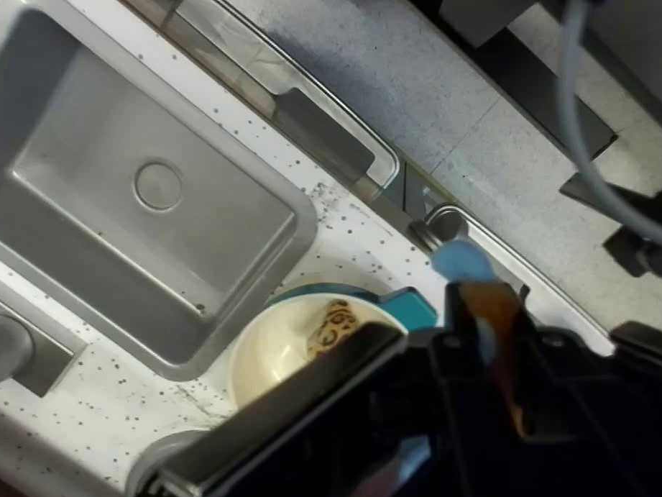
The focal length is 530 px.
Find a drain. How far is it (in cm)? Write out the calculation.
Pixel: (159, 184)
Endpoints: (134, 186), (182, 186)
Span in pixels = 182 - 134 = 48 px
Physical span ≈ 4.1 cm
Depth = focal length * physical span / span in pixels = 530 * 4.1 / 48 = 45.3 cm
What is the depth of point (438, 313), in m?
0.389
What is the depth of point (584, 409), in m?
0.095
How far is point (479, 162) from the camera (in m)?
0.922
